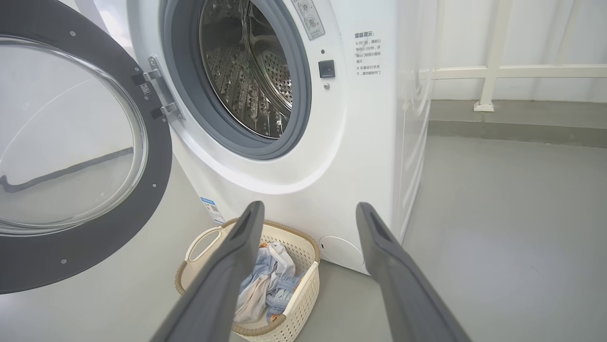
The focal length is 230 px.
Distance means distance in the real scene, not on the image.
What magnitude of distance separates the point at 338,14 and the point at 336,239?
0.400 meters

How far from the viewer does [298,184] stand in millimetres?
479

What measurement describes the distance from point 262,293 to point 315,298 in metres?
0.119

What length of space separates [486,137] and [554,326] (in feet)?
2.482

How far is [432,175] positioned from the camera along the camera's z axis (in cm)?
82.3

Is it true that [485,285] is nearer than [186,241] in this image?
Yes

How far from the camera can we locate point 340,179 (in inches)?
15.88

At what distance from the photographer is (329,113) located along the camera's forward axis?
14.11 inches

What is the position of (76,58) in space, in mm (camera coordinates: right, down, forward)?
(-406, -237, 396)

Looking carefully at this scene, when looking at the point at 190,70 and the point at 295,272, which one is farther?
the point at 295,272

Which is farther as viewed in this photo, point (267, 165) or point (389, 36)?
point (267, 165)

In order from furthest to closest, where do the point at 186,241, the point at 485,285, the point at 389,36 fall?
the point at 186,241 → the point at 485,285 → the point at 389,36

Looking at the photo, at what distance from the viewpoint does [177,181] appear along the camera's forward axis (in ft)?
3.845

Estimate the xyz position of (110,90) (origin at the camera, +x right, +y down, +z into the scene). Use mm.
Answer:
(-383, -197, 450)

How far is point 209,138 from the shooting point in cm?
55.7

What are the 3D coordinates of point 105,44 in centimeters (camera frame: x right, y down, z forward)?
(-37.6, -27.8, 42.6)

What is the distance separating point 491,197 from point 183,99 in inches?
34.62

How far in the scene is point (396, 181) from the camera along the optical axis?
37.2 cm

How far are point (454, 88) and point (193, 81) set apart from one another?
1118 millimetres

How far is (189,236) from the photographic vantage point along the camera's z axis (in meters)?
0.811

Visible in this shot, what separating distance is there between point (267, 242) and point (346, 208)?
0.274m

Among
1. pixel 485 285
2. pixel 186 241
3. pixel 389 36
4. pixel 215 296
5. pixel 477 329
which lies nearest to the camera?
pixel 215 296

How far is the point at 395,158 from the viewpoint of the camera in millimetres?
342
